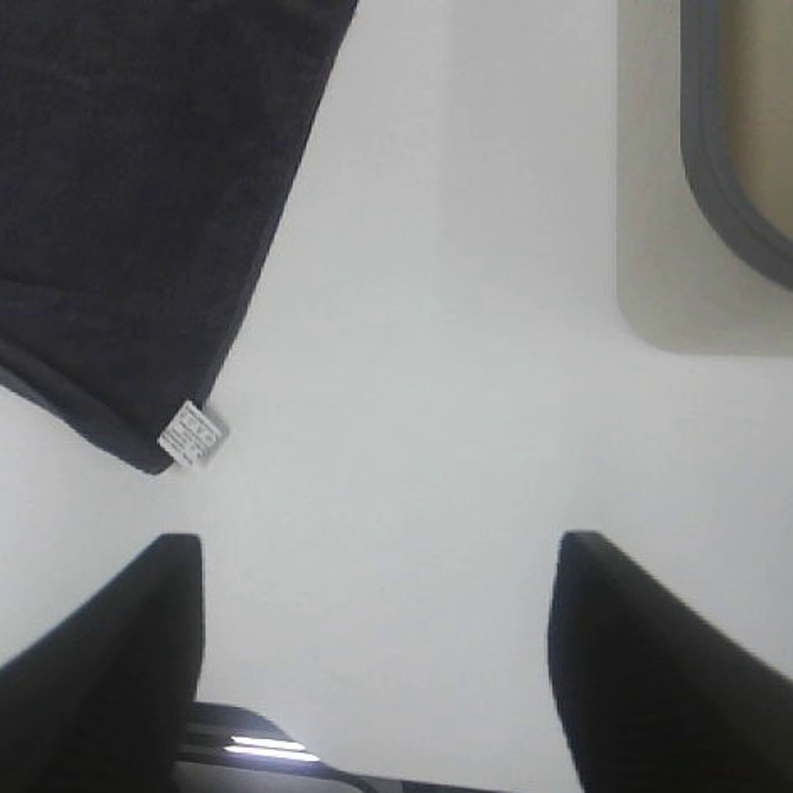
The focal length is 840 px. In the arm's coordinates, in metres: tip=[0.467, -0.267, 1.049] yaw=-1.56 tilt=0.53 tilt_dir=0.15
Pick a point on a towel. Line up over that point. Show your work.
Towel: at (58, 187)
Going straight down, the gripper lands at: (412, 535)
Gap right in the picture ≈ -0.186 m
Gap up in the picture ≈ 0.182 m
Picture right, in the arm's axes = (cos(yaw), sin(yaw)) = (cos(-1.56), sin(-1.56)) = (0.011, -1.000)
Picture up, in the arm's axes = (-sin(yaw), cos(yaw)) = (1.000, 0.011)
Move = gap right · picture right + gap up · picture up = -0.186 · (0.011, -1.000) + 0.182 · (1.000, 0.011) = (0.180, 0.188) m
New position = tip + move = (0.467, -0.267) + (0.180, 0.188) = (0.647, -0.079) m
Length of the move = √(0.180² + 0.188²) = 0.260 m
Lined up already (within 0.02 m)? 0.260 ≥ 0.02, so no
